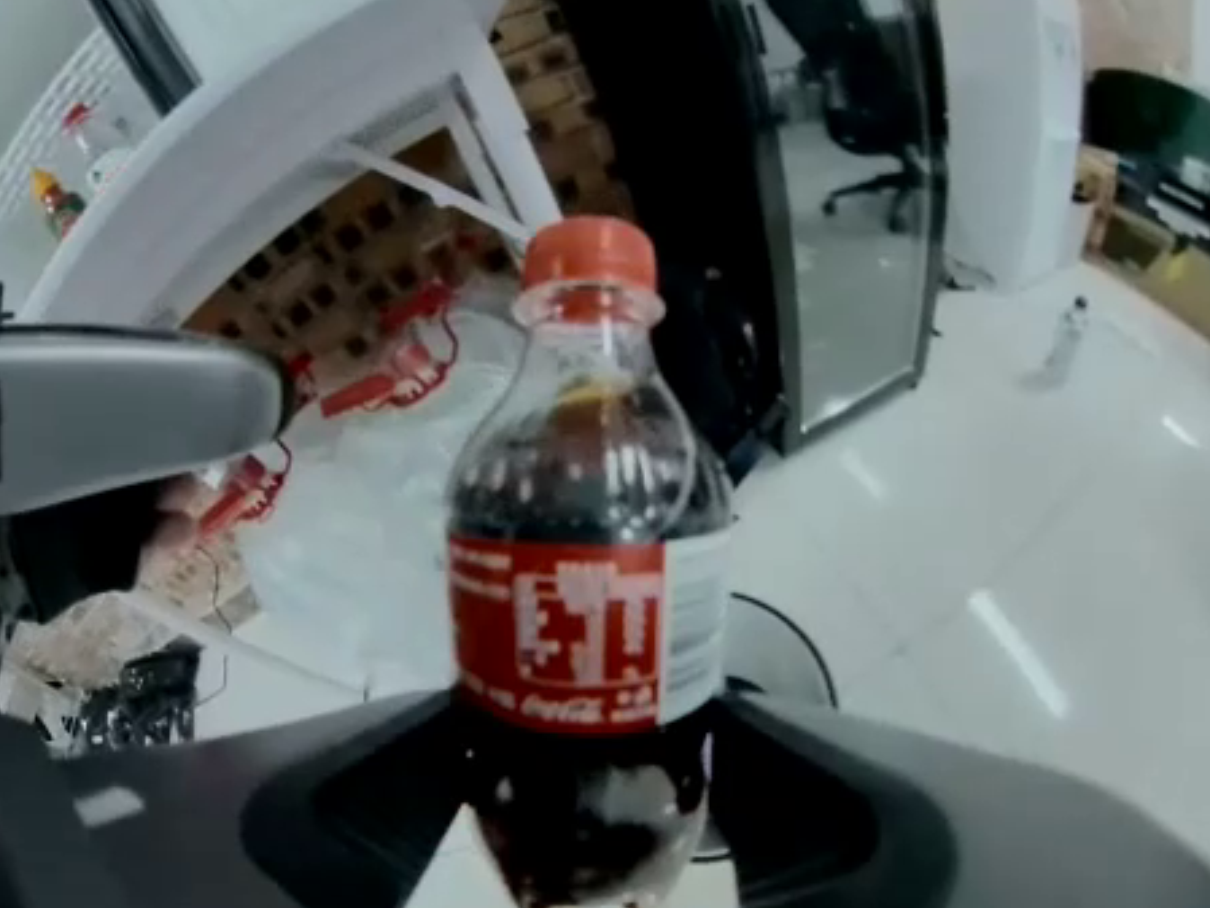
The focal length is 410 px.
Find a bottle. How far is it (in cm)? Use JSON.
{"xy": [588, 499], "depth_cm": 7.4}
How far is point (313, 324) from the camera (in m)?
0.68
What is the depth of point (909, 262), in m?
0.49
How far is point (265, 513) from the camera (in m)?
0.41
